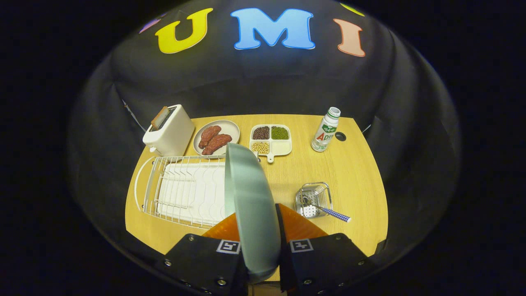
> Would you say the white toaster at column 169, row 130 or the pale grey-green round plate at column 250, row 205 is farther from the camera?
white toaster
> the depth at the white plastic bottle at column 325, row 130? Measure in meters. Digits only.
0.388
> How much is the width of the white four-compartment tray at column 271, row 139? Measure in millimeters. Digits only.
156
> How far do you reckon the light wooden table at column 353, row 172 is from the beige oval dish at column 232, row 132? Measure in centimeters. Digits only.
50.8
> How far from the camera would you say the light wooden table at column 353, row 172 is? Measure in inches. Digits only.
16.8
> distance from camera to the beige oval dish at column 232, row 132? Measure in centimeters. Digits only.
53.2
